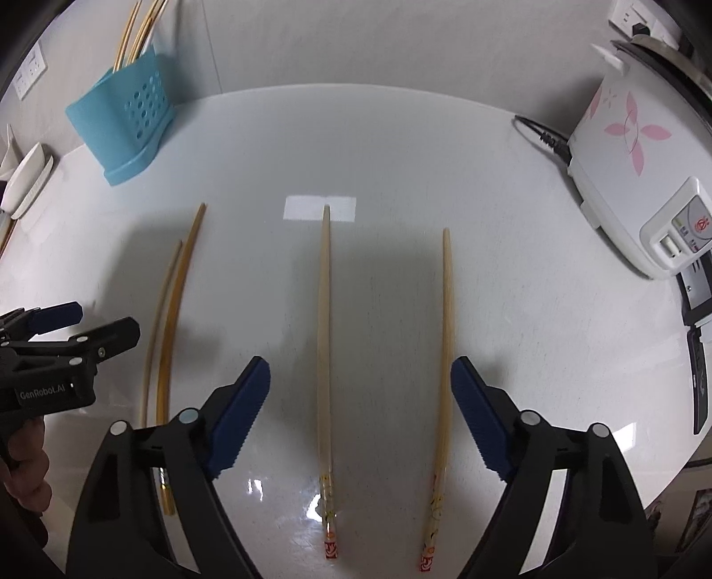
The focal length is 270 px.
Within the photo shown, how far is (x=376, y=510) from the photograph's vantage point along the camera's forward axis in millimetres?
117

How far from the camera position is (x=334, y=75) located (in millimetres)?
279

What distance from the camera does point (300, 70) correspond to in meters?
0.267

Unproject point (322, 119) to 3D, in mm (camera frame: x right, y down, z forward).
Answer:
(-44, -185, 253)

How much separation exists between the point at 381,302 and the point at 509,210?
15.0cm

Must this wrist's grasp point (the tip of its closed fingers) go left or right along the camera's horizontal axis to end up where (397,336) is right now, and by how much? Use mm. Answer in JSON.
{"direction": "right", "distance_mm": 19}

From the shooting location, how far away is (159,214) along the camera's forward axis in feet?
0.629

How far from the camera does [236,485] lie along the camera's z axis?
0.382ft

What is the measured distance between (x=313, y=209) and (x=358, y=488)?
0.190 m

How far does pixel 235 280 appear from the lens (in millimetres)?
170

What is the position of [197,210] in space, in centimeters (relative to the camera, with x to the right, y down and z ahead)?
(-14.0, -6.7, 19.4)

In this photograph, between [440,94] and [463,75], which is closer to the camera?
[463,75]

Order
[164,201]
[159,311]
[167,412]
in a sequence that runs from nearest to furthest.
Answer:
[167,412] < [159,311] < [164,201]

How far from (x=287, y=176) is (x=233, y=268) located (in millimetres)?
93

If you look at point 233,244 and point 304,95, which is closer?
point 233,244

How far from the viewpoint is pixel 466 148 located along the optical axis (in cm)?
24.6

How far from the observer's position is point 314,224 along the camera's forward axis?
19.2 cm

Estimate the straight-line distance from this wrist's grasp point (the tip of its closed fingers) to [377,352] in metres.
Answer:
0.029

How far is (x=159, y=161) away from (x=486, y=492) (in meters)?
0.426

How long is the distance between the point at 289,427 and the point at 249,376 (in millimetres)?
64

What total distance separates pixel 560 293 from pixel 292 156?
0.859 feet

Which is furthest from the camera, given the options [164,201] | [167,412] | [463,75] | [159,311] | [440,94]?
[440,94]

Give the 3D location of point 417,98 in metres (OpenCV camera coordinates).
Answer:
(0.071, -0.249, 0.287)

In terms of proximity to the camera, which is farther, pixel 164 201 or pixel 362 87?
pixel 362 87

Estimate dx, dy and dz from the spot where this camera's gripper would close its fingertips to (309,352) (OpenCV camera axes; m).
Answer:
(-0.033, 0.000, 0.025)

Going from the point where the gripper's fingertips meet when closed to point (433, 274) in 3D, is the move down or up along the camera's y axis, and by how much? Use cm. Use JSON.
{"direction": "up", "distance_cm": 4.7}

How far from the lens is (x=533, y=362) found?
0.518 ft
